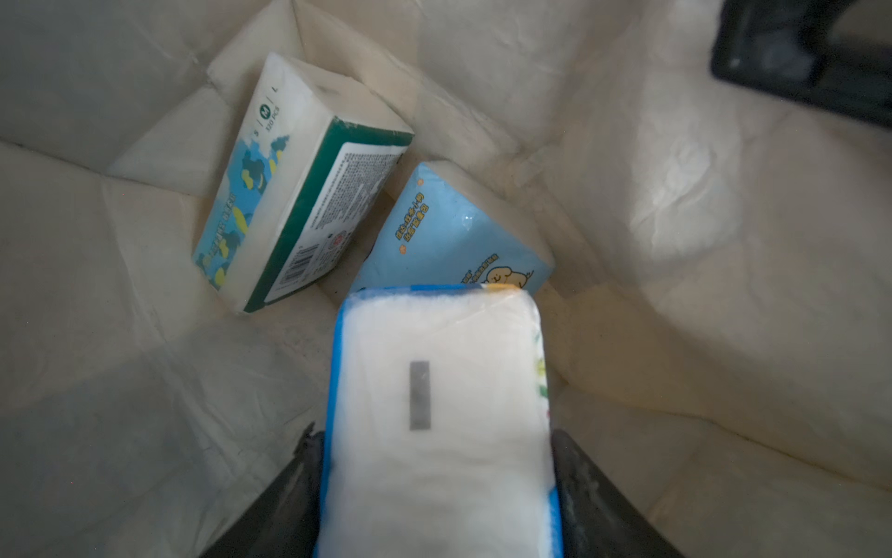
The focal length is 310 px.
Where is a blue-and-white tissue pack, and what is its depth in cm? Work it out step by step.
Location: (438, 473)
Opposite edges: (327, 421), (548, 421)
Size in pixels = 548 - 327 = 221 px
Real size ≈ 5.8 cm
Distance from the camera = focal length × real size / size in pixels = 310 × 5.8 / 221 = 8.1 cm
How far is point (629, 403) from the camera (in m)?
0.219
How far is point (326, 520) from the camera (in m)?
0.074
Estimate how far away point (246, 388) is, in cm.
18.4
